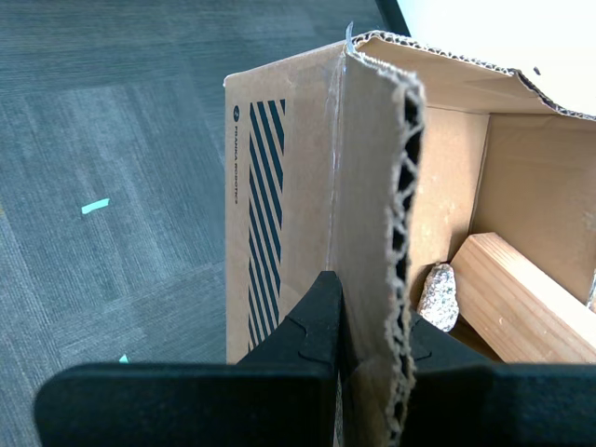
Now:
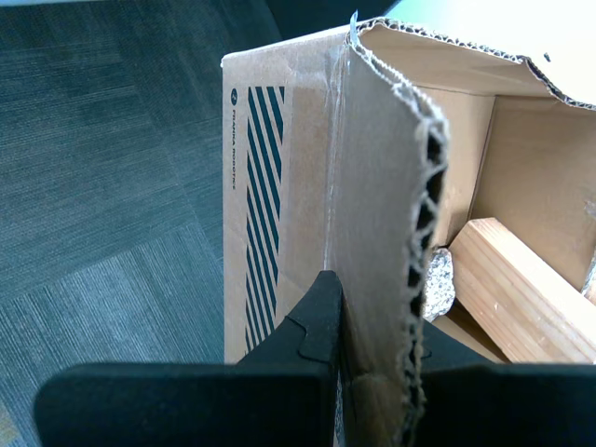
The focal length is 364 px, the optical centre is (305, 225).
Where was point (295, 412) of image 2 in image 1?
on the gripper
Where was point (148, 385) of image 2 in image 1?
on the gripper
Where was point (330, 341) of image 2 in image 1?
on the gripper
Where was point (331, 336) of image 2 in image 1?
on the gripper
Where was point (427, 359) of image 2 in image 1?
on the gripper
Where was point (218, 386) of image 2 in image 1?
on the gripper
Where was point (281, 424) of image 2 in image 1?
on the gripper
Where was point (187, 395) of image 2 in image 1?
on the gripper
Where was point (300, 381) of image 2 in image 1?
on the gripper
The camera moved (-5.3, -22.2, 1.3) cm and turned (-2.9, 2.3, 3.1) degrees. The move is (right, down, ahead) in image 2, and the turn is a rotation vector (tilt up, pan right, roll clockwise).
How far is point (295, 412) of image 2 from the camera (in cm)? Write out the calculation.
In image 1: it moves with the camera, so can't triangulate
Depth by eye ≈ 3.4 cm
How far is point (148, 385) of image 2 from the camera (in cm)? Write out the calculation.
In image 1: it moves with the camera, so can't triangulate
Depth by eye ≈ 3.3 cm
